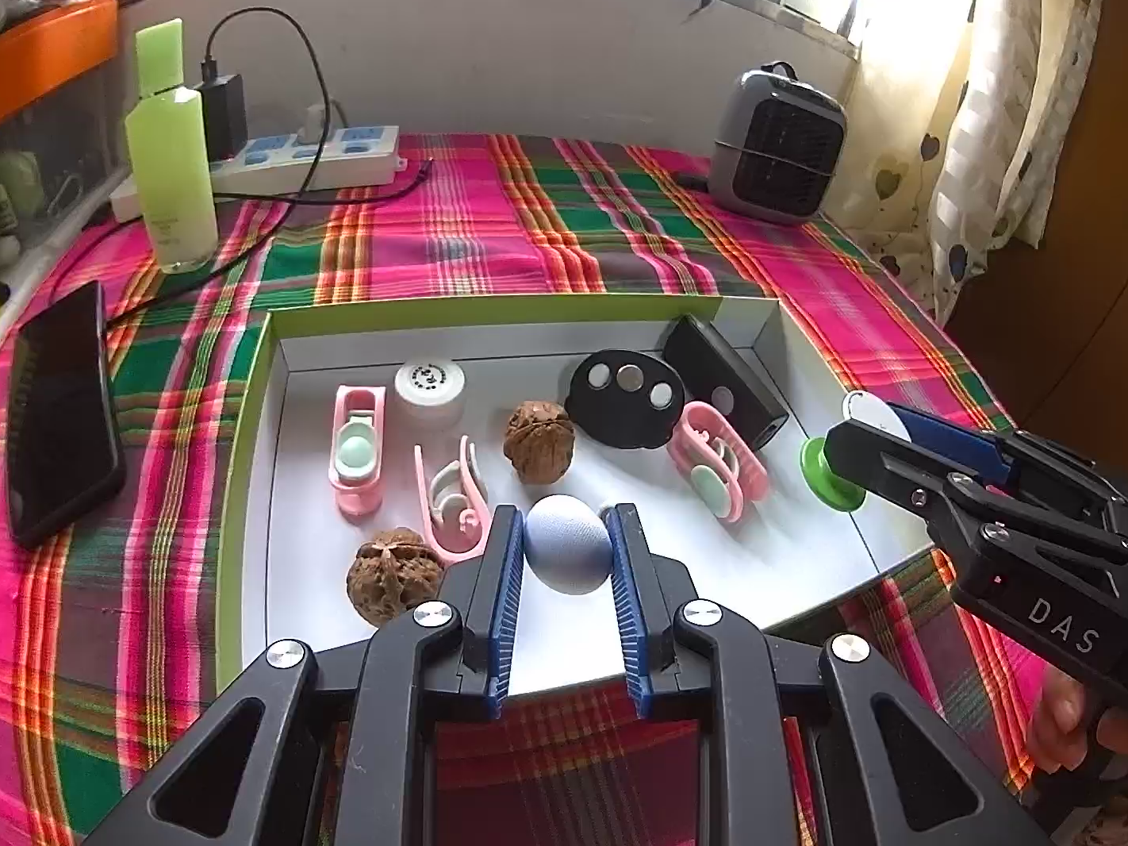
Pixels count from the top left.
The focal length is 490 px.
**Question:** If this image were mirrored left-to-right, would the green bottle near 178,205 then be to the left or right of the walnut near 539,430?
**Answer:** right

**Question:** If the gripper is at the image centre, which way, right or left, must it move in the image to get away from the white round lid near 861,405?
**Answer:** left

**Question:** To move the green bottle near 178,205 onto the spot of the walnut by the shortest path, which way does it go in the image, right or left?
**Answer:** right

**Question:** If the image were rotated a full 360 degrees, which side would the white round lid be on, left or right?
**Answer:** right

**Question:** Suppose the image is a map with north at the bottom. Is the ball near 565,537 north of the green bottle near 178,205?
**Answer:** yes

